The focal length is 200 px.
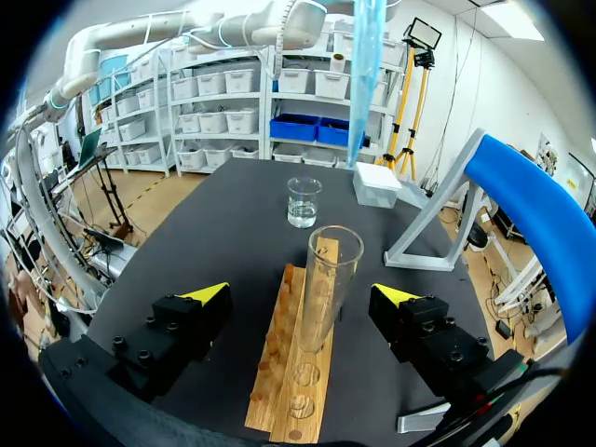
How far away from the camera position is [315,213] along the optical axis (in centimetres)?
38.7

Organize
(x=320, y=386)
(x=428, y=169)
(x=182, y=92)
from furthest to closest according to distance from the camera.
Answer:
(x=428, y=169) > (x=182, y=92) > (x=320, y=386)

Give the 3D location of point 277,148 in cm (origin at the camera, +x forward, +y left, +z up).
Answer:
(196.9, 26.1, 72.4)

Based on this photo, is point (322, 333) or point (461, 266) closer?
point (322, 333)

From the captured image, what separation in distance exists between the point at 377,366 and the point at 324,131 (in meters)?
1.65

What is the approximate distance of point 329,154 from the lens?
2.02 metres

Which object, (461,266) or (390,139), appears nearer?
(461,266)

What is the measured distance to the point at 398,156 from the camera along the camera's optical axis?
5.626ft

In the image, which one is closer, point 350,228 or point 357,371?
point 357,371

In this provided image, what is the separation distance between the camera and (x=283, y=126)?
160.1 centimetres

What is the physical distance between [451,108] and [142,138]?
13.262 feet

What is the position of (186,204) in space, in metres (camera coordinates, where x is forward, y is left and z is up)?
(0.426, 0.284, 0.032)

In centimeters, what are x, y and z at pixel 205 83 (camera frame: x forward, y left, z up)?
(144.7, 96.2, 133.6)

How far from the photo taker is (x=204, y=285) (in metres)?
0.27

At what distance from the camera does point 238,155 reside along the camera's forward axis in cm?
190.6

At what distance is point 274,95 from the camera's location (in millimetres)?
1476

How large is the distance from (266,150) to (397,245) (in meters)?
1.72

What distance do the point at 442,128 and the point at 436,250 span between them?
2305 millimetres

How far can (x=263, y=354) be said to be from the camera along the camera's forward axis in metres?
0.18

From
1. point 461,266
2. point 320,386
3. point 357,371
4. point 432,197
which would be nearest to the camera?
point 320,386

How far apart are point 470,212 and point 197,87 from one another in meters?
2.35

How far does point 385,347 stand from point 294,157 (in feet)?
6.10

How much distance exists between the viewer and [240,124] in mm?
1658
